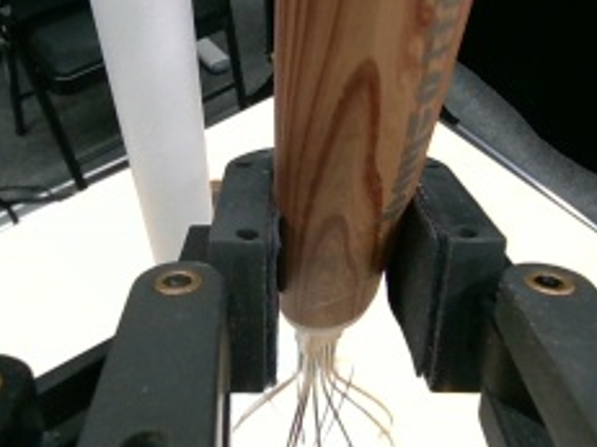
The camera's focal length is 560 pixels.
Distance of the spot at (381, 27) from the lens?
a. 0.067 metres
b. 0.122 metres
a.
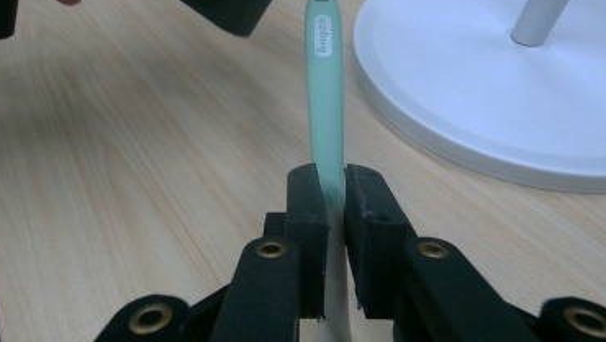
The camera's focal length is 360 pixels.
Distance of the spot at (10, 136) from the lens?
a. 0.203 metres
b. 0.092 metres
a.
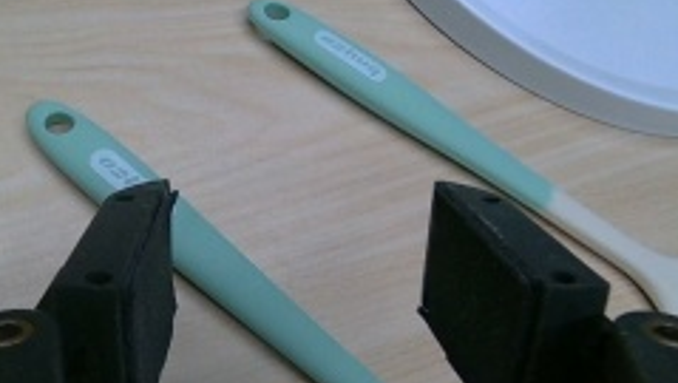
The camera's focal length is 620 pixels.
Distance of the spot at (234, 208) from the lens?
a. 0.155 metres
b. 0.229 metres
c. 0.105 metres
a.
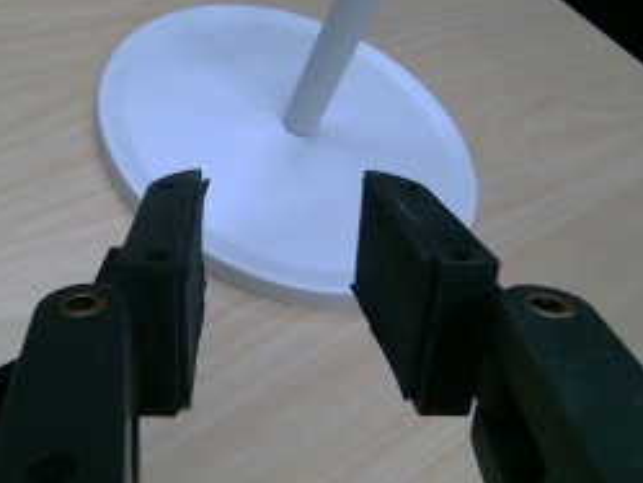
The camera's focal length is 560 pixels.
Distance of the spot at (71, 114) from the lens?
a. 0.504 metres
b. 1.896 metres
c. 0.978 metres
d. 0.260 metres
d.
